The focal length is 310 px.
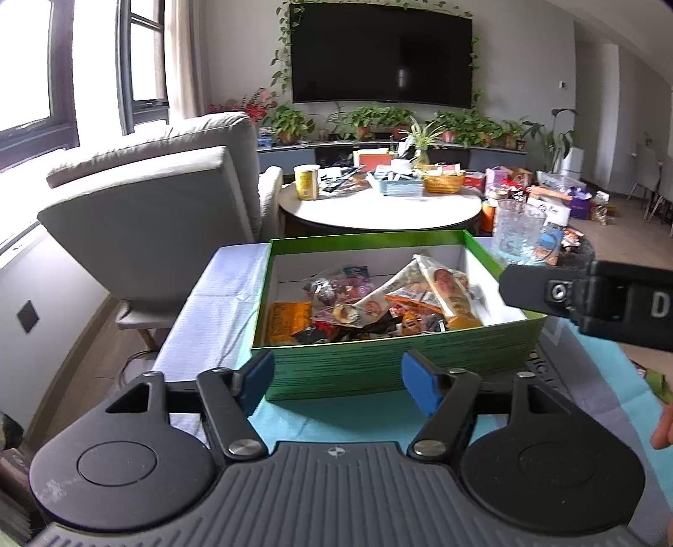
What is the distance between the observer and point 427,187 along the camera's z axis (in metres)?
1.088

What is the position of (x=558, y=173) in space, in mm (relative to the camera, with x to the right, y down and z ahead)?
(2236, -1093, 2459)

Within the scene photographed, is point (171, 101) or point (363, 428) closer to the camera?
point (363, 428)

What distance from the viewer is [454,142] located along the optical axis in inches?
92.40

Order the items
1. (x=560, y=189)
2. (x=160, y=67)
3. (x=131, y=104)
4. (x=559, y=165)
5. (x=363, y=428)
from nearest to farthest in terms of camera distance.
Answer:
(x=363, y=428) < (x=131, y=104) < (x=160, y=67) < (x=560, y=189) < (x=559, y=165)

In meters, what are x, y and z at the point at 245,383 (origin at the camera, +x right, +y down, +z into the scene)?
(-0.029, 0.032, 0.094)

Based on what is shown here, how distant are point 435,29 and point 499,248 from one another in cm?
258.9

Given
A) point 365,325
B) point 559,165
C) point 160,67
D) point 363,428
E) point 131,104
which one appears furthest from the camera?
point 559,165

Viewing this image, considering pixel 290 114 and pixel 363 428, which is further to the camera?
pixel 290 114

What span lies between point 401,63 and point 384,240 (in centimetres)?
245.4

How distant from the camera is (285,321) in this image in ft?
1.010

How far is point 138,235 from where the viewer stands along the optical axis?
0.638 metres

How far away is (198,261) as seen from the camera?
75.9cm

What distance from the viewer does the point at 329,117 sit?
2.337m

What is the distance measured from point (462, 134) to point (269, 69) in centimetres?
167.8

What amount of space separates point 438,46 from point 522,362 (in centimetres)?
276.0

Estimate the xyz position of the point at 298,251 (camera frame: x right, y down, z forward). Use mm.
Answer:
(-50, -40, 410)

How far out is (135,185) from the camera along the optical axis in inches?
20.24

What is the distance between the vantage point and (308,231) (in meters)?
0.931

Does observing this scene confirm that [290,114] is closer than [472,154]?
Yes

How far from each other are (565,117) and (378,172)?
294.8 centimetres

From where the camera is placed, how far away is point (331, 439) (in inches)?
9.21

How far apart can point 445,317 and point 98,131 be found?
183.5 centimetres
